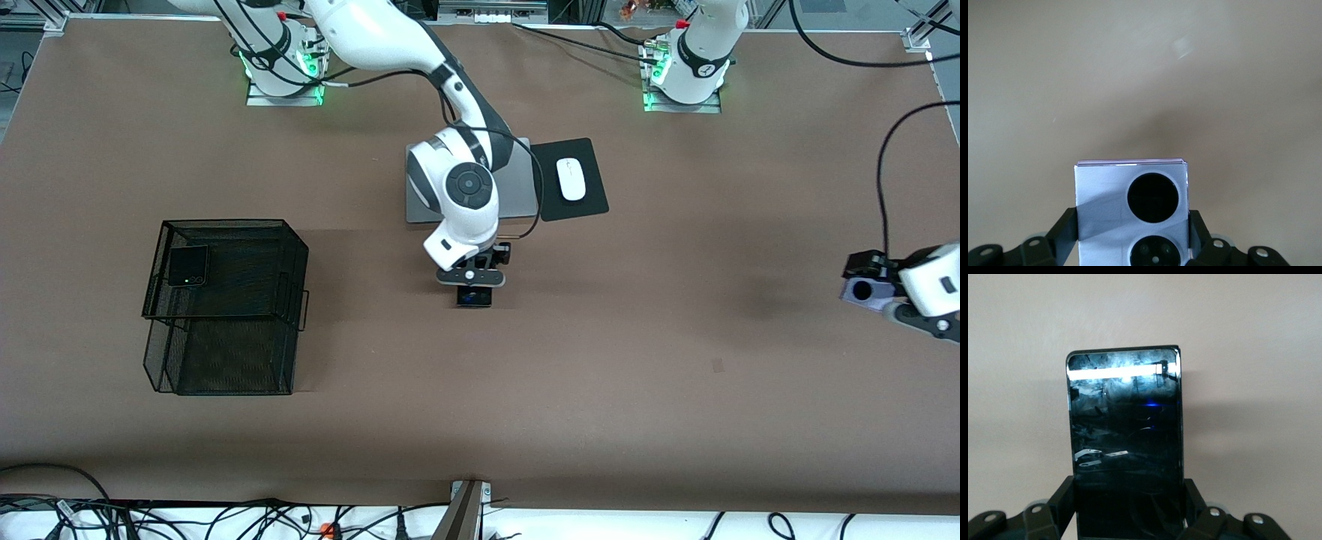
The point at (1036, 440) and the slab phone at (1126, 440) are 0.140 meters apart.
The point at (1028, 434) and the point at (1280, 306) are 0.290 meters apart.
The point at (1061, 456) and the point at (1170, 291) are 0.204 meters apart.
The point at (1131, 324) and the point at (1059, 329) are 0.072 meters apart.
Looking through the camera, the slab phone at (1126, 440) is about 0.138 meters away.
The camera is separated from the point at (1028, 434) by 0.228 meters.
Along the camera's viewing axis, the point at (1131, 324) is 0.212 meters out.
